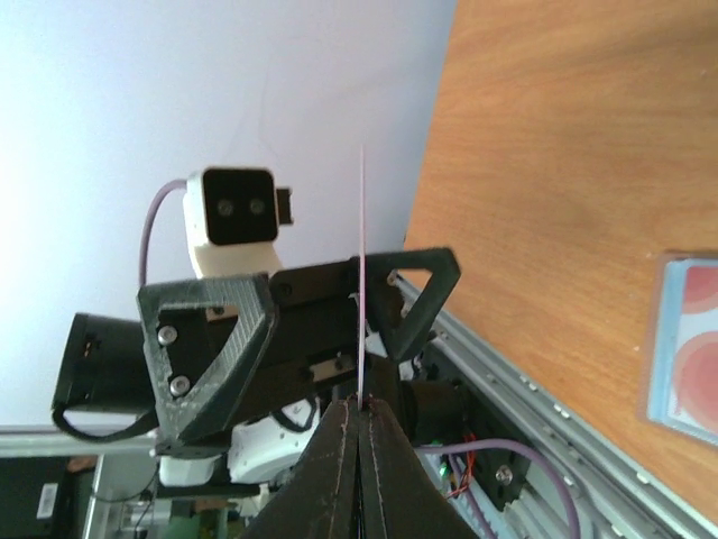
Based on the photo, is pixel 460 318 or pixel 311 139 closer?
pixel 460 318

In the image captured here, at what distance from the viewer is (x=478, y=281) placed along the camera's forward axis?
453 mm

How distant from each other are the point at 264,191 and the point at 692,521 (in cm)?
29.8

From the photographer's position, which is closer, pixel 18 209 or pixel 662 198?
pixel 662 198

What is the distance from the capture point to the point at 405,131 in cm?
65.8

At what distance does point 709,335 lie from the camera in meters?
0.228

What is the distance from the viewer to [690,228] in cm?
25.5

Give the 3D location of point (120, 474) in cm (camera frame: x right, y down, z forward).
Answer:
(-41.1, 36.4, 76.4)

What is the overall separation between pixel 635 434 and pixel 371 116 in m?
0.509

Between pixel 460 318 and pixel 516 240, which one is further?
pixel 460 318

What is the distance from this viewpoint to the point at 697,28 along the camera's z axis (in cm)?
26.5

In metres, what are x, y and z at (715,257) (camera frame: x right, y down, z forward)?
(0.199, -0.005, 0.241)

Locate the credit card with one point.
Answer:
[361,281]

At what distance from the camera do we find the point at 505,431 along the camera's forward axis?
37.2 cm

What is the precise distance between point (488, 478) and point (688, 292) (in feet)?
0.768

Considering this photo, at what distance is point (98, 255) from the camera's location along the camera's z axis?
0.595 meters

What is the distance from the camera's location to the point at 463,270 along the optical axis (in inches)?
18.95

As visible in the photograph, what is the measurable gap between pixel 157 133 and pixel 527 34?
17.73 inches
